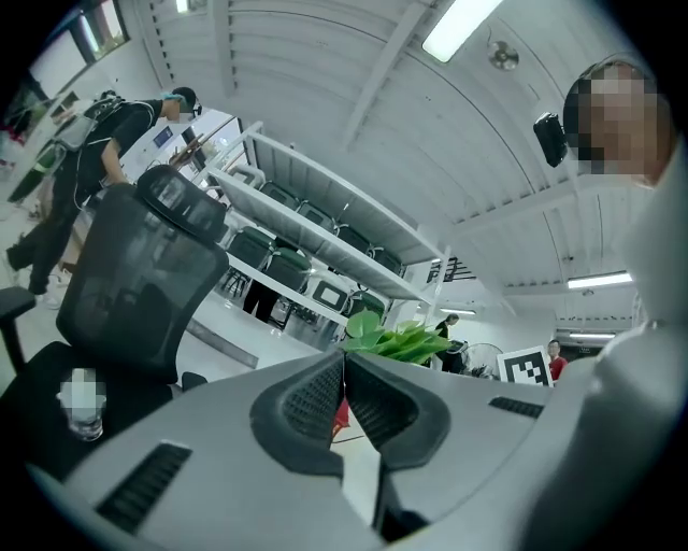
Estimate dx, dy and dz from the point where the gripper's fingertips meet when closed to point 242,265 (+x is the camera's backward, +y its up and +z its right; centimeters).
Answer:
(-74.7, 8.2, -59.6)

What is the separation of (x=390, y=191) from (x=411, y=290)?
1736 mm

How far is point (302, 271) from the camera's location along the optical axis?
1.118m

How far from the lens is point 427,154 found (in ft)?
4.967

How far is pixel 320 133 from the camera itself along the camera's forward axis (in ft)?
5.924

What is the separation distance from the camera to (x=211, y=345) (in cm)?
125.3

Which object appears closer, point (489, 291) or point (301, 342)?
point (301, 342)

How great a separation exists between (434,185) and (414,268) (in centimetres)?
115.6

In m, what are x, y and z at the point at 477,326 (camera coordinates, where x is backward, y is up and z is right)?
(-3.734, -1.610, 3.813)

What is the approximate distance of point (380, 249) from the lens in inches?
51.04

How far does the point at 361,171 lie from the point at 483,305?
4785 mm

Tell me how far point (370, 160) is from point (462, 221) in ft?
5.287

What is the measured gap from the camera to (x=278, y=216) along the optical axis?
1.098 metres

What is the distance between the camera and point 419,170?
175.8 centimetres

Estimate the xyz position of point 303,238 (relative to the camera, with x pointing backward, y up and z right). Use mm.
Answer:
(-1310, 263, -331)

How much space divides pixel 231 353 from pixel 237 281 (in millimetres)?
2611

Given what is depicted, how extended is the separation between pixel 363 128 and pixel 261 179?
1.383 metres

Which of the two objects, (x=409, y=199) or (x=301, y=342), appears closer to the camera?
(x=301, y=342)

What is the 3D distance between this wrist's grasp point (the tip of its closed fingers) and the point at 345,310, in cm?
113.0

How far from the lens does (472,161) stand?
4.252ft

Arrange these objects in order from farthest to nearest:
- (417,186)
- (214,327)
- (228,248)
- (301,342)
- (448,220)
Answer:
(448,220) > (417,186) > (301,342) > (228,248) > (214,327)

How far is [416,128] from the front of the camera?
1.304 metres

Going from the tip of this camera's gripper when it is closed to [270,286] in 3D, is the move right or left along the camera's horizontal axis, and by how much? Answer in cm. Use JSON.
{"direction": "left", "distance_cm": 43.5}

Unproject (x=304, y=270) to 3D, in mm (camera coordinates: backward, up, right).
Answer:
(-1123, -3, -274)

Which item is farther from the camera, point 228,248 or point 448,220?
point 448,220

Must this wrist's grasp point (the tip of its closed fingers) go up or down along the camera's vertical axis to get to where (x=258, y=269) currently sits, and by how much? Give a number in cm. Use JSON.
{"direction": "up", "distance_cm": 5.7}

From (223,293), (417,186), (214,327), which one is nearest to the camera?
(214,327)
